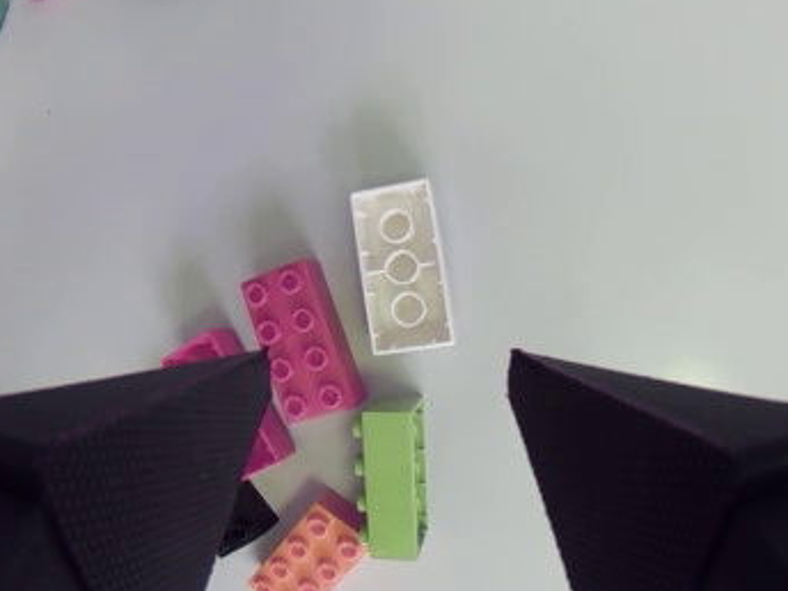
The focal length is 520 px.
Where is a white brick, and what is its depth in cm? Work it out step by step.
Location: (404, 264)
Edge pixels: (389, 186), (414, 351)
Apparent size = √((414 − 389)² + (351 − 186)²) = 167 px
Physical size ≈ 6.4 cm
Depth = focal length × physical size ÷ apparent size = 520 × 6.4 ÷ 167 = 19.9 cm
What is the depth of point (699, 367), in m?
0.190
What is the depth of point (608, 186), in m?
0.207
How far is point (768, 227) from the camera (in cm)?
19.0
